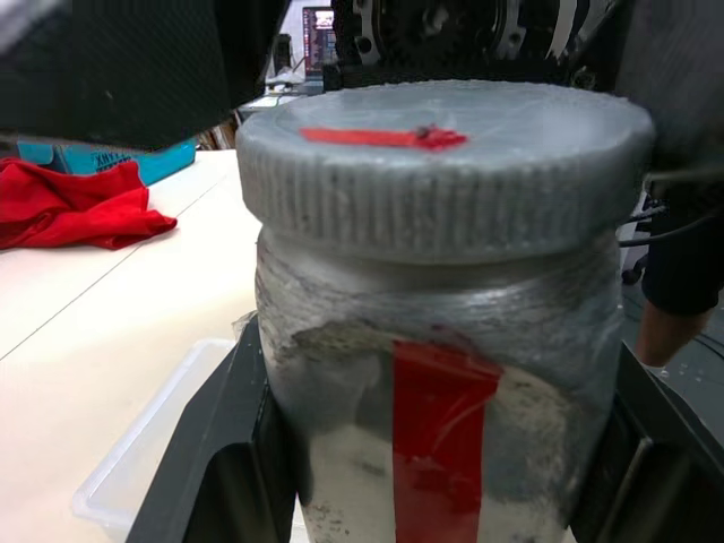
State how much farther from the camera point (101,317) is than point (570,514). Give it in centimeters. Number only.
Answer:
29.9
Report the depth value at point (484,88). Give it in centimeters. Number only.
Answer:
7.7
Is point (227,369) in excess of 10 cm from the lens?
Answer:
No.
